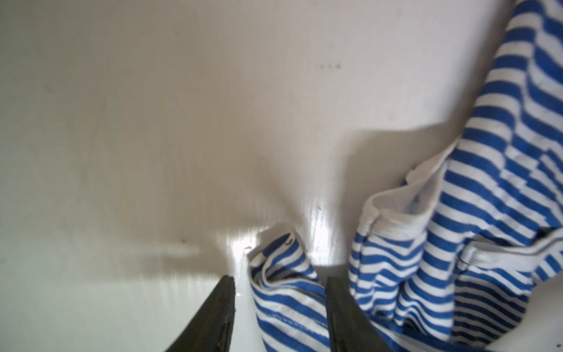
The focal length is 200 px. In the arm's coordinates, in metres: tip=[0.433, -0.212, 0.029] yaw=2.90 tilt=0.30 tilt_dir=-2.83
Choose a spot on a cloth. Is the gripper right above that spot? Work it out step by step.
Cloth: at (458, 243)
Where the gripper would land: (279, 280)
Gap right in the picture ≈ 0.085 m
Gap up in the picture ≈ 0.018 m
Picture right, in the arm's axes = (cos(yaw), sin(yaw)) = (cos(2.90), sin(2.90)) = (-0.971, 0.239)
Picture up, in the arm's axes = (-sin(yaw), cos(yaw)) = (-0.239, -0.971)
Move = gap right × picture right + gap up × picture up = 0.085 × (-0.971, 0.239) + 0.018 × (-0.239, -0.971) = (-0.087, 0.003) m
Target = tip + move = (0.433, -0.212) + (-0.087, 0.003) = (0.346, -0.209) m
Distance to move = √((-0.087)² + 0.003²) = 0.087 m
Lined up (within 0.02 m)? 0.087 ≥ 0.02, so no
